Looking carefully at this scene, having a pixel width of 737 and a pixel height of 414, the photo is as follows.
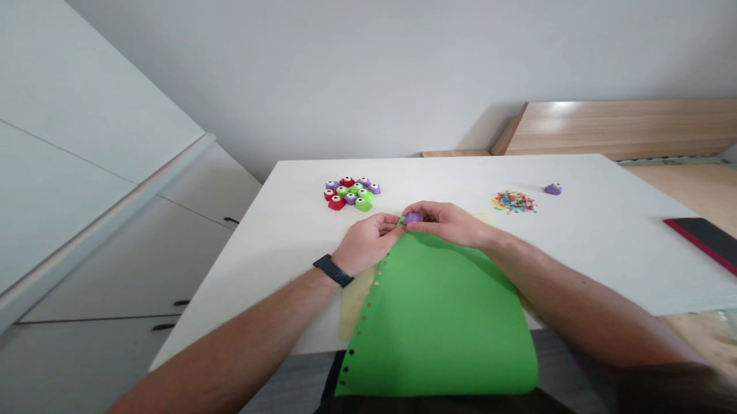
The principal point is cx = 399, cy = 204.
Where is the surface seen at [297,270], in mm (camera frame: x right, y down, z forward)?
(-156, 134, 275)

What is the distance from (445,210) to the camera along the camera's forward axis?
268mm

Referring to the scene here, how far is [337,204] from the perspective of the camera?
1.234 ft

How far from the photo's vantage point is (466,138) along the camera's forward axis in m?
0.981

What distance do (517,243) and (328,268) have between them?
24.5 cm

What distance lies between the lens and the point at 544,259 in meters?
0.226

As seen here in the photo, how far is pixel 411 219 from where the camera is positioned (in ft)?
0.987

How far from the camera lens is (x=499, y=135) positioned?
95.1cm

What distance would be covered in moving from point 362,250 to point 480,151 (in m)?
1.134

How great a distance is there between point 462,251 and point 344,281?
0.198 m

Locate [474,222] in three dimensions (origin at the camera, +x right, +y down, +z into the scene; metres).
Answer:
(0.106, 0.034, 0.255)

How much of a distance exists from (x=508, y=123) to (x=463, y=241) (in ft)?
3.260

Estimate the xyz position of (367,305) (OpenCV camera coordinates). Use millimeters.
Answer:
(-46, 190, 254)

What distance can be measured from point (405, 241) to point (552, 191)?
393 mm

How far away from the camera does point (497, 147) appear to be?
98.8cm

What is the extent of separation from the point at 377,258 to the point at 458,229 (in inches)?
4.85

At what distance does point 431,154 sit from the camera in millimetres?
1046

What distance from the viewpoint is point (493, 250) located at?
245 millimetres
